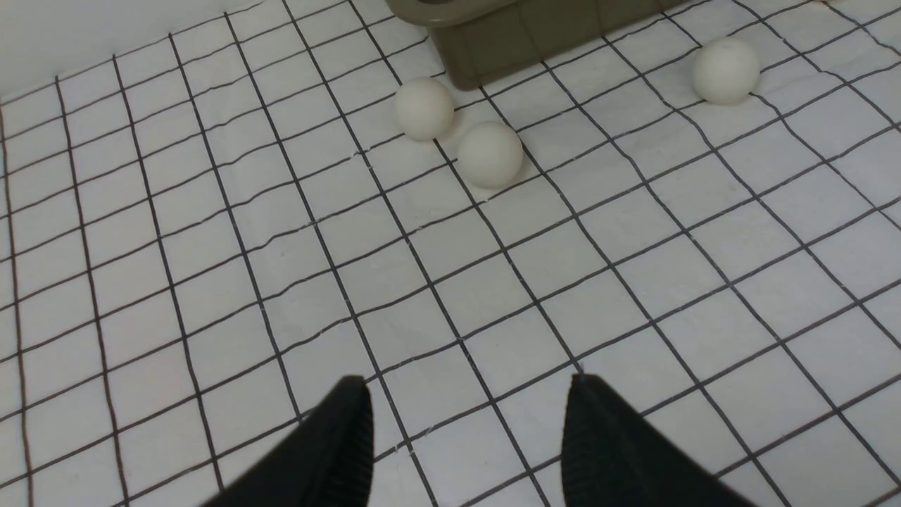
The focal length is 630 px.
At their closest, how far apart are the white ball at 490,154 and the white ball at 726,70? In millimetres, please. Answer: 122
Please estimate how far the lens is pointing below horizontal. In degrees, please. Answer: 58
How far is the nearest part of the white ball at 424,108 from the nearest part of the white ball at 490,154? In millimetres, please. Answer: 32
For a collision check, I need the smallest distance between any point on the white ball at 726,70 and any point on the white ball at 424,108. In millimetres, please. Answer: 155
